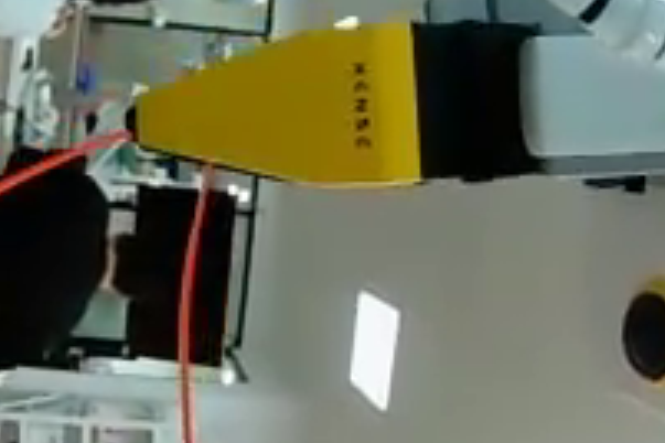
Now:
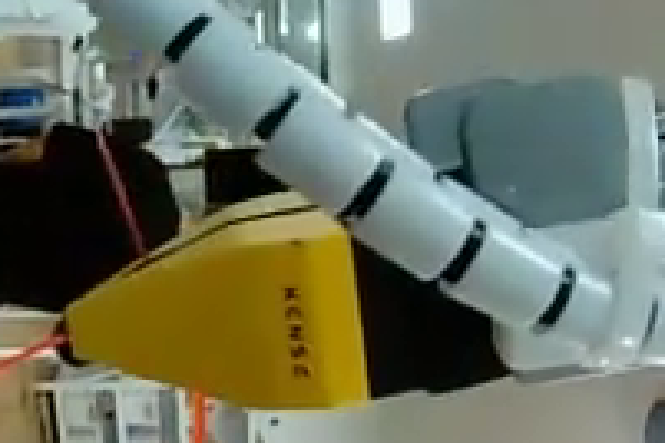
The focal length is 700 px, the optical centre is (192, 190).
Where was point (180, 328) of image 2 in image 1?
[253, 108]
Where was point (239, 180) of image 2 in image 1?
[170, 218]
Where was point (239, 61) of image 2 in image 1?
out of view
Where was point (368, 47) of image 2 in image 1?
hidden
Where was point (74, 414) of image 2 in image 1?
out of view
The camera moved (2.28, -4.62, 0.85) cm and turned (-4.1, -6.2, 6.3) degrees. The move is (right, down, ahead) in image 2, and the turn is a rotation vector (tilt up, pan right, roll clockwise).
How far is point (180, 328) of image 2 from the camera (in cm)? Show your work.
Match in image 1: (253, 108)
Lens distortion: small
Corrected for the turn = (253, 108) rotated by (4.1, 6.2, -6.3) degrees = (319, 45)
Shift in y = 45 - 328 = -283 px
Pixels from centre = 45 - 190 = -145 px
Depth = (focal length * move down - pixels from centre * move ahead) / shift = (700 * (-4.62) - (-145) * 0.85) / (-283) = (-3234 - (-123.25)) / (-283) = -3110.75 / (-283) = 11.0 cm
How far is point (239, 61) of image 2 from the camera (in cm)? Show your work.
Match in image 1: out of view, so can't triangulate
Depth ≈ 6.1 cm
